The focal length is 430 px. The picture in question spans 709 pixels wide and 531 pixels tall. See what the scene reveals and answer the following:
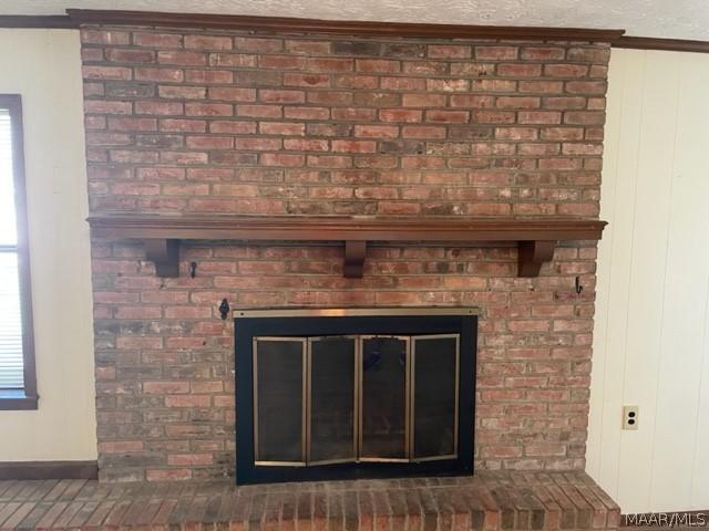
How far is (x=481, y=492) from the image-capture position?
6.36ft

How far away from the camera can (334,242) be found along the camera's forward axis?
1942mm

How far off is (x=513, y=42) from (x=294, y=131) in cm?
106

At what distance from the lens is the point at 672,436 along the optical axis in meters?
2.26

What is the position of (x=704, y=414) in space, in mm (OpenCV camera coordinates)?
(1831, 781, 2266)

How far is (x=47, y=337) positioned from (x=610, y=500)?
8.69 feet

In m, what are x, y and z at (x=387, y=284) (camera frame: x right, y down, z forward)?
(0.15, 0.09, 1.99)

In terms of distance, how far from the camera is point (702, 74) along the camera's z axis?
6.99 feet

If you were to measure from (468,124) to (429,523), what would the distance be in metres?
1.74

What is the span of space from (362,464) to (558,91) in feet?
6.37

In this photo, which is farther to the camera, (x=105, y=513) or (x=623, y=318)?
(x=623, y=318)

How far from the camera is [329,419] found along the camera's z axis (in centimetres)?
201

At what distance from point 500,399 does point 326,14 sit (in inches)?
74.2

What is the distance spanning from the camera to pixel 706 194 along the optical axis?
219 centimetres

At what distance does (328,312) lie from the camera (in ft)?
6.42

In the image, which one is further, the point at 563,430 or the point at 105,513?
the point at 563,430

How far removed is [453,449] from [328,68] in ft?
6.04

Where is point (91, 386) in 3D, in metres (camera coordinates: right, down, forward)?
(-1.22, 0.56, 2.01)

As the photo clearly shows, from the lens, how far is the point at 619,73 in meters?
2.09

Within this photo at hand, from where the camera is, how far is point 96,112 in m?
1.84
